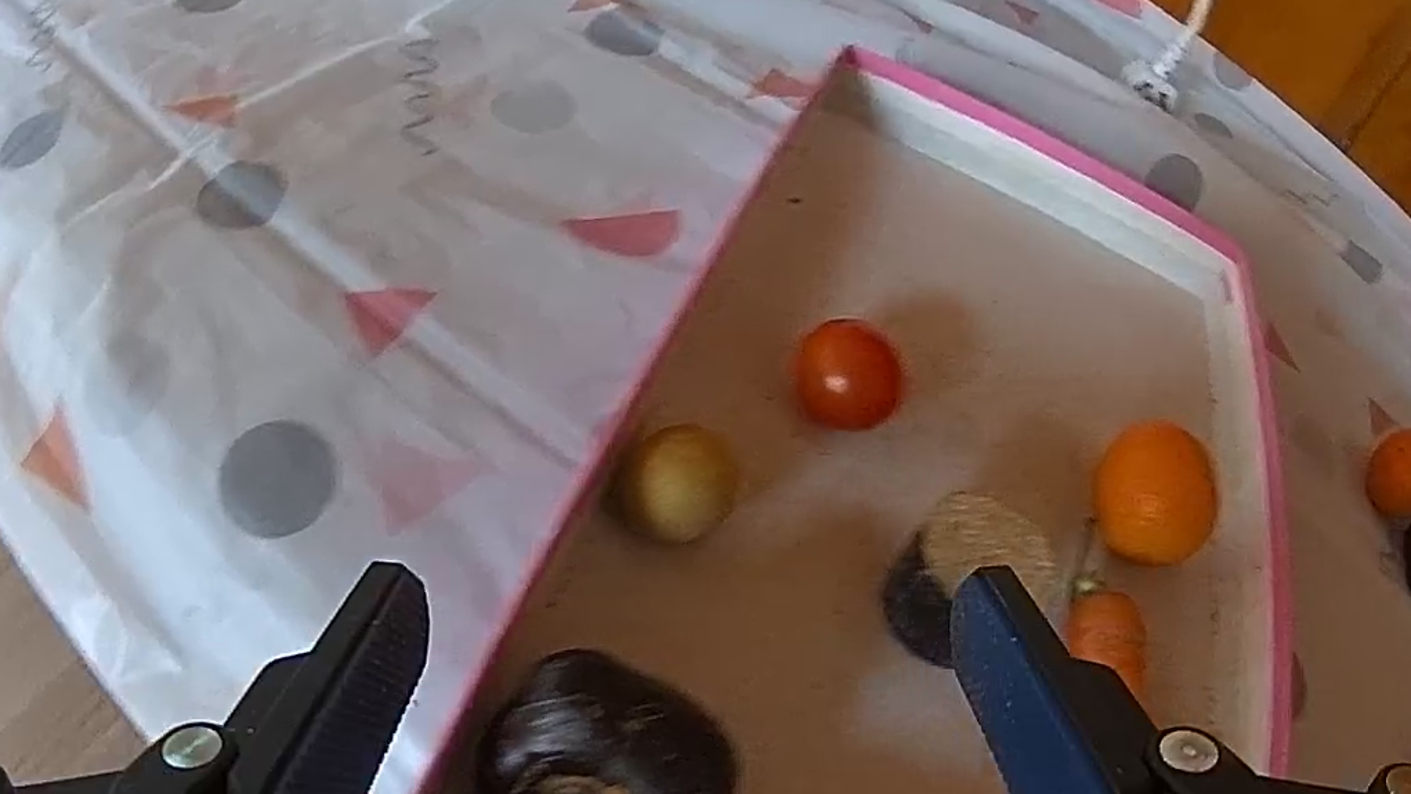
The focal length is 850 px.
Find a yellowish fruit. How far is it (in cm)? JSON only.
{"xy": [675, 482], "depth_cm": 18.4}
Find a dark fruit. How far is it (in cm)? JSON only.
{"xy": [605, 775], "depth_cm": 13.4}
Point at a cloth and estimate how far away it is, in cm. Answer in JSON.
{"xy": [275, 170], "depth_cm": 24.8}
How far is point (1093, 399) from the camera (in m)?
0.260
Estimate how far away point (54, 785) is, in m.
0.061
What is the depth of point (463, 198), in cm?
25.9
